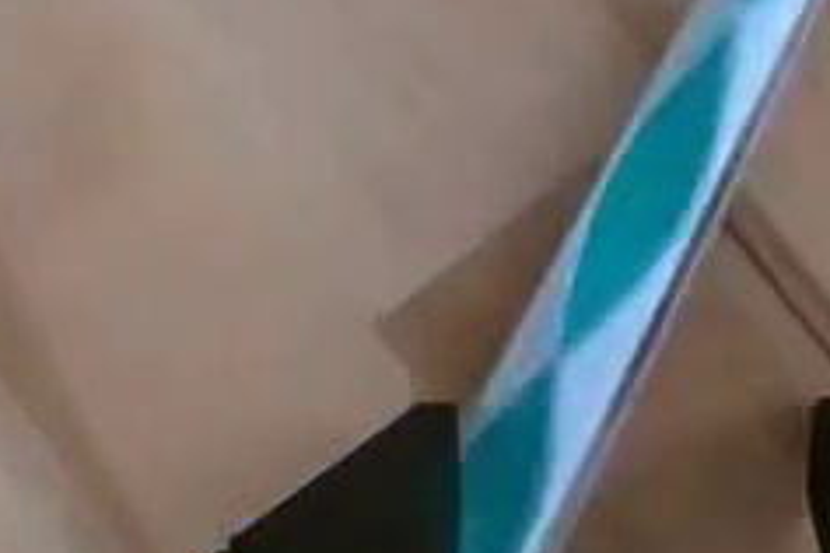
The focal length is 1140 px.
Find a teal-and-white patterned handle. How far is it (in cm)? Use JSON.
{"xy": [579, 344], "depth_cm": 11.2}
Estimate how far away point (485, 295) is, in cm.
12.6
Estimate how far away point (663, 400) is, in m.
0.123
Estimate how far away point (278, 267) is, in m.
0.131
